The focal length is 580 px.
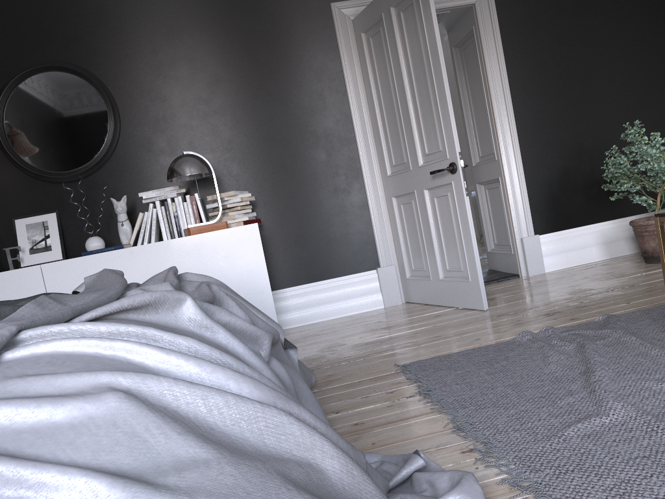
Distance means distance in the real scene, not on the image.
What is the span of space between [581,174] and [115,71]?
13.1 feet

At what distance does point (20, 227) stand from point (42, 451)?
13.6ft

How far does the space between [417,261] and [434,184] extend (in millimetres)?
733

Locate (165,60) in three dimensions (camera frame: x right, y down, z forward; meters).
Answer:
(-1.32, -1.58, 4.53)

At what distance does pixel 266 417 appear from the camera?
1.03m

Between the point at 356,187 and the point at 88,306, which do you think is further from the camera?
the point at 356,187

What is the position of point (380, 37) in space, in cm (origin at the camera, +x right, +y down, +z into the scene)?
(37, -172, 443)

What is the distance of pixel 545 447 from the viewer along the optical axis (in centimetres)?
173

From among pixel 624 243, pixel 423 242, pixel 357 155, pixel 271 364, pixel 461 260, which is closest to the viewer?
pixel 271 364

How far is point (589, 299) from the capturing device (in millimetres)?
3643

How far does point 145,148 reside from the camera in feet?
14.9

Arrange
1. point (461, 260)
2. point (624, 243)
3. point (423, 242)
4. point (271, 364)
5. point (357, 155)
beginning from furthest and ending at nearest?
point (624, 243), point (357, 155), point (423, 242), point (461, 260), point (271, 364)

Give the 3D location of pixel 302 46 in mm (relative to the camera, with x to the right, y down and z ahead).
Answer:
(-245, -1742, 4676)

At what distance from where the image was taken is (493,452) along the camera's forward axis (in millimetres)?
1771

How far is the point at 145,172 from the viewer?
14.9 ft

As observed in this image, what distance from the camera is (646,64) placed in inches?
201

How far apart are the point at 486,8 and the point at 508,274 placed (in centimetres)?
229

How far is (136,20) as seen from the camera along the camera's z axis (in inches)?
177

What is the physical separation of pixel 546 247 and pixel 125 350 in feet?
14.9

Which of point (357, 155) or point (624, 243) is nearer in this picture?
point (357, 155)

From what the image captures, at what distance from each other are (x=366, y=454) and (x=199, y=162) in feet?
8.87

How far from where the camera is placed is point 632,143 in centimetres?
466

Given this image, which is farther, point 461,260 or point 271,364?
point 461,260
